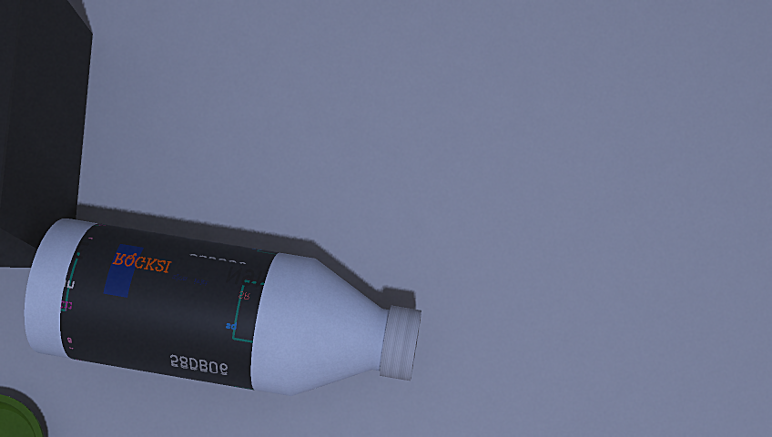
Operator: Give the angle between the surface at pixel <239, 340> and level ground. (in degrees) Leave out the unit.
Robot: 25
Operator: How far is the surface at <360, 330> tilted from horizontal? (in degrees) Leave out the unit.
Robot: 28
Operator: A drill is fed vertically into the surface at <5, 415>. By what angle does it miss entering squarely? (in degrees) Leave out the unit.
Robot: 0
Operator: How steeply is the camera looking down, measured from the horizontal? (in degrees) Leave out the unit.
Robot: 76
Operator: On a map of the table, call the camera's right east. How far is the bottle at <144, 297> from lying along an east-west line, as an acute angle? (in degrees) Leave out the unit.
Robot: 10
